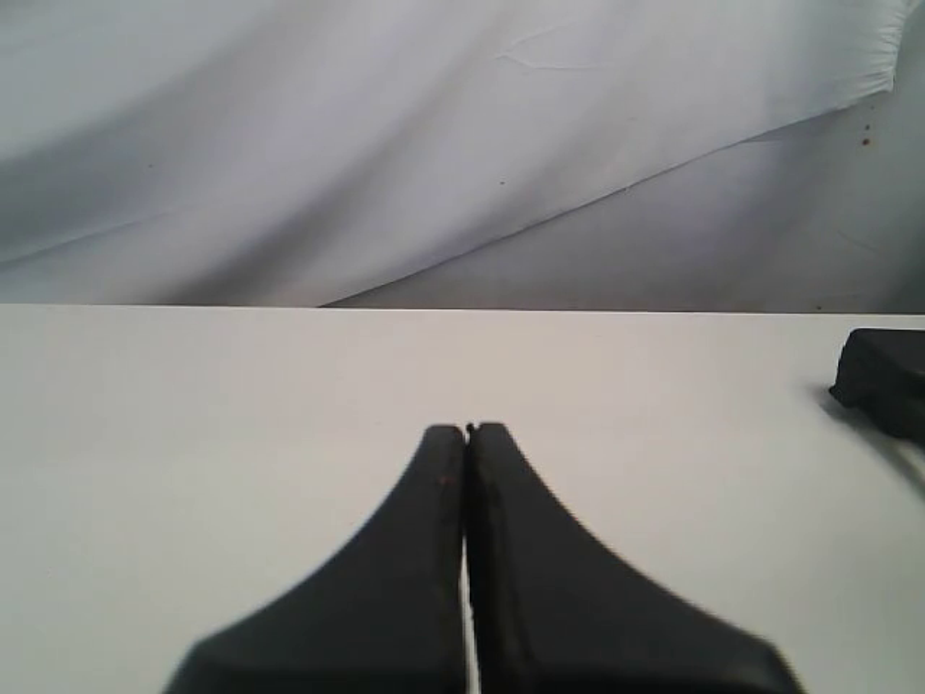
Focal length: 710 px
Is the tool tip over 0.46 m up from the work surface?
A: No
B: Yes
A
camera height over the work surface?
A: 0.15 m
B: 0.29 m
B
